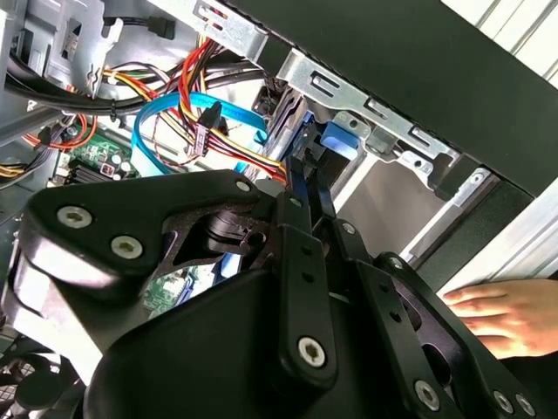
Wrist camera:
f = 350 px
measured depth of the spot at pixel (34, 285)	7.0 cm
farther from lens, the spot at pixel (343, 45) or the spot at pixel (321, 114)	the spot at pixel (321, 114)
viewer distance to the spot at pixel (426, 295)	10.9 cm
